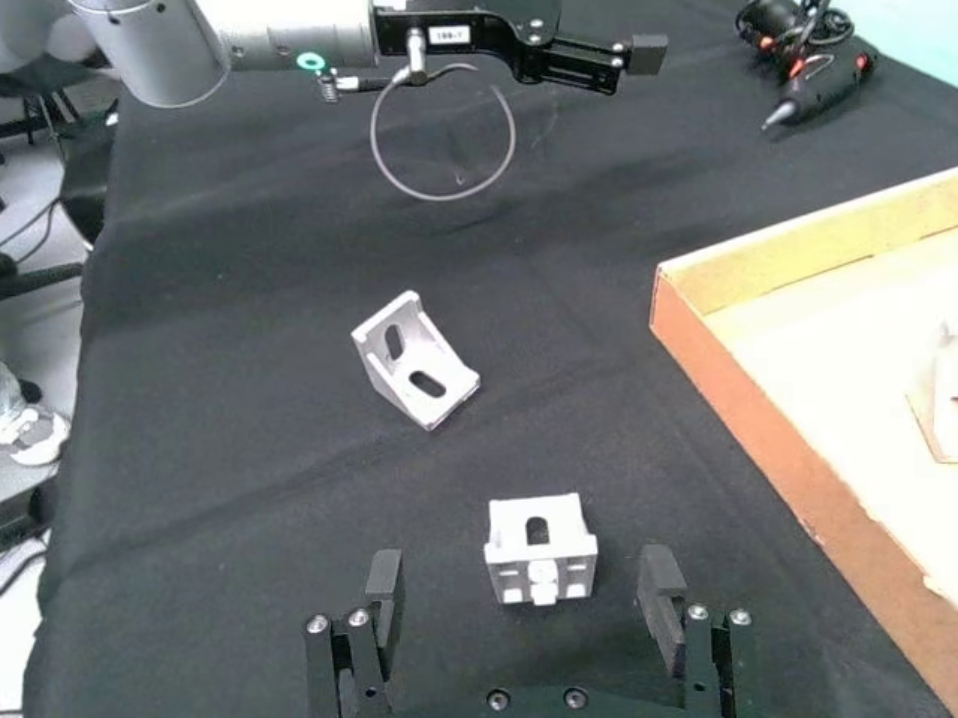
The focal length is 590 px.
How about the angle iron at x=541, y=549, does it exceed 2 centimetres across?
yes
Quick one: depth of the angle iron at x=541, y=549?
18.3 centimetres
